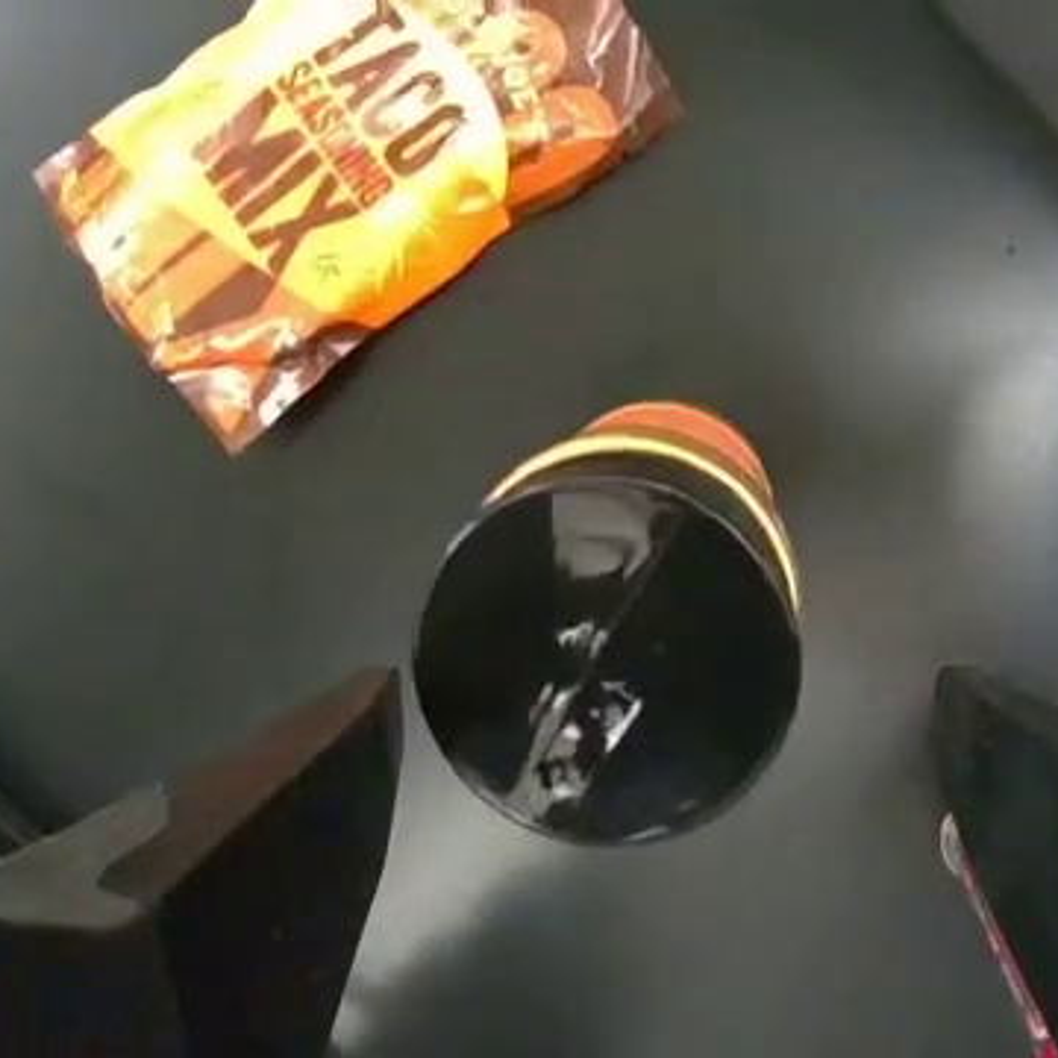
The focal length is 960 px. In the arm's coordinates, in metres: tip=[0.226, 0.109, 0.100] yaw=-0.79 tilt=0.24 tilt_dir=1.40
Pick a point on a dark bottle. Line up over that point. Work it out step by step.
Dark bottle: pixel (612, 662)
Where the gripper would land: (672, 703)
Offset right in the picture: about -0.005 m
Offset up in the picture: about 0.008 m
Picture right, in the arm's axes = (cos(yaw), sin(yaw)) = (cos(-0.79), sin(-0.79)) = (0.704, -0.710)
Picture up, in the arm's axes = (-sin(yaw), cos(yaw)) = (0.710, 0.704)
Move = offset right * picture right + offset up * picture up = -0.005 * (0.704, -0.710) + 0.008 * (0.710, 0.704) = (0.002, 0.009) m
Target = tip + move = (0.226, 0.109) + (0.002, 0.009) = (0.228, 0.118) m
Length of the move = sqrt(0.002^2 + 0.009^2) = 0.009 m
Already lined up (within 0.02 m)? 0.009 < 0.02, so yes
